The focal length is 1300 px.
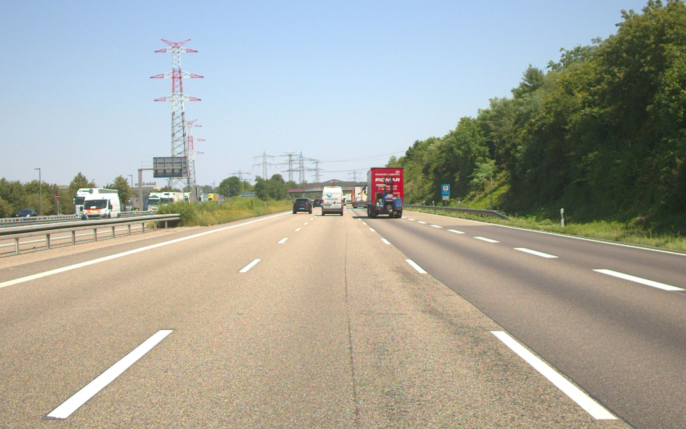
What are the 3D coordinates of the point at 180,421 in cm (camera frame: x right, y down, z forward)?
(-114, 145, 916)

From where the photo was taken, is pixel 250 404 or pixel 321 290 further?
pixel 321 290

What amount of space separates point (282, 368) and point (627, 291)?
1114cm

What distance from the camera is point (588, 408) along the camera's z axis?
385 inches

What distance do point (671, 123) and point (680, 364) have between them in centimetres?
4960

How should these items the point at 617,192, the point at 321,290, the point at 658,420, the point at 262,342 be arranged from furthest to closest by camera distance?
1. the point at 617,192
2. the point at 321,290
3. the point at 262,342
4. the point at 658,420

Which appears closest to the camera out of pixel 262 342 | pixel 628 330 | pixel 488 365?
pixel 488 365

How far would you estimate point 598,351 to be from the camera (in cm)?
1340

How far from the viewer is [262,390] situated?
34.5 feet

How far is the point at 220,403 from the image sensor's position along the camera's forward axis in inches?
390

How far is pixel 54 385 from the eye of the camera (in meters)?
10.8

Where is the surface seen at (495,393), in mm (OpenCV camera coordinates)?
(1231, 1435, 10470)

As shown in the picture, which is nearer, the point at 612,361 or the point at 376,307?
the point at 612,361

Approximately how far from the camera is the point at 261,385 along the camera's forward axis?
10.9m

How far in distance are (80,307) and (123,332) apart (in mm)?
3621

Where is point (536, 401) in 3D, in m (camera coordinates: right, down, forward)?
(1.51, 1.44, 10.10)

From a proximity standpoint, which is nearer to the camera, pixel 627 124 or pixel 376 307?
pixel 376 307

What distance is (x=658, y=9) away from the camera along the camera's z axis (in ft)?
214

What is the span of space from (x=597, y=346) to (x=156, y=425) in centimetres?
633

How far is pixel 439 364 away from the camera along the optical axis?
12.3 meters

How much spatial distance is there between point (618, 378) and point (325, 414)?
3.18 meters

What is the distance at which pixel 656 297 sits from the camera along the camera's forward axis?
2056 cm

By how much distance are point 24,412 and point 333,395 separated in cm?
240
